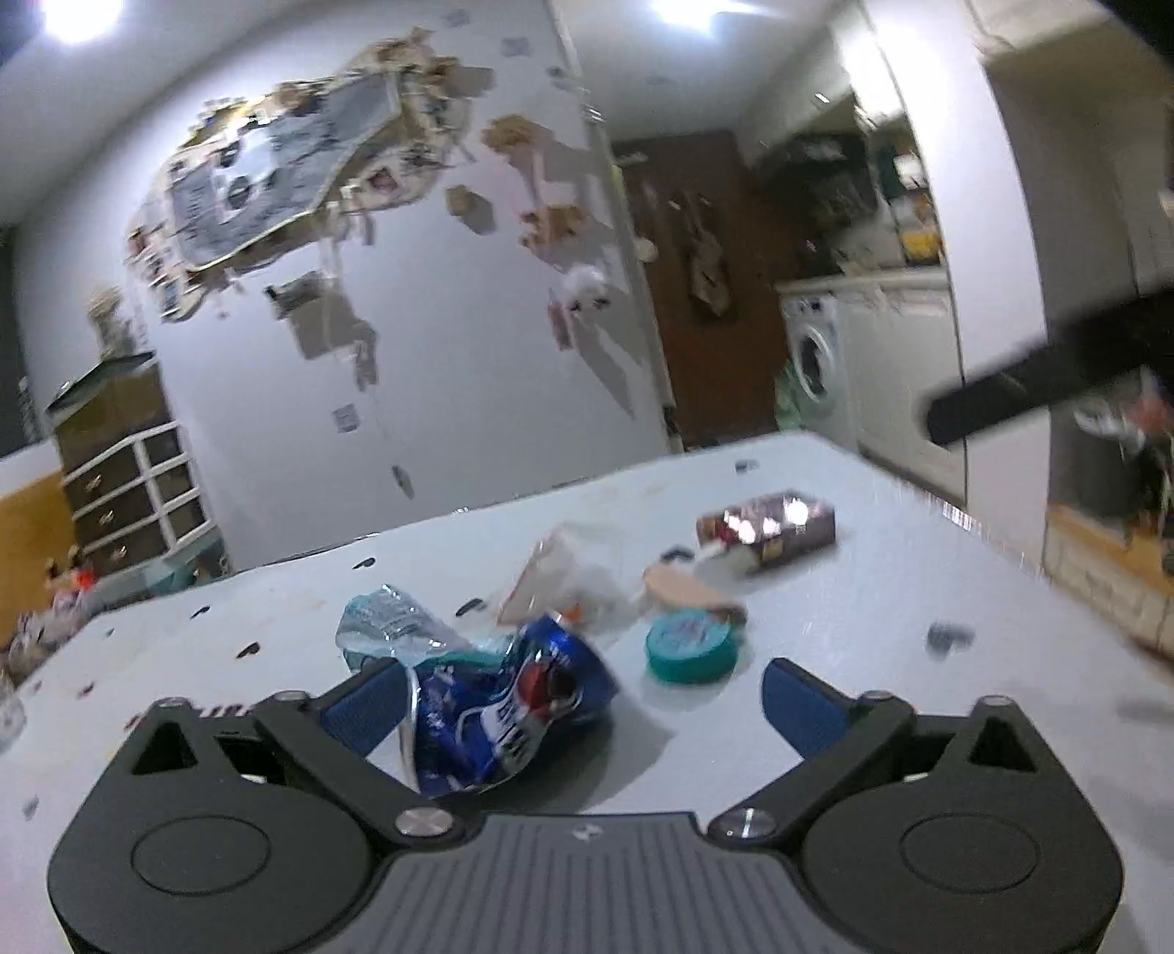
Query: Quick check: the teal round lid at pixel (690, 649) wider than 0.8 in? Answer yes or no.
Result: yes
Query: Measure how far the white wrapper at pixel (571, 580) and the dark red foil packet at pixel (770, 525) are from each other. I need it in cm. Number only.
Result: 14.1
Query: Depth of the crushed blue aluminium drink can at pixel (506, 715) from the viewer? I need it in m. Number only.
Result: 0.221
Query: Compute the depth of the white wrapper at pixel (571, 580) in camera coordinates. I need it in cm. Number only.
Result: 34.3
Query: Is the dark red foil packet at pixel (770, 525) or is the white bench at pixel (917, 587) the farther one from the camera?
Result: dark red foil packet
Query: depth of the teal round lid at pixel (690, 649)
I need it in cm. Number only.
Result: 27.4
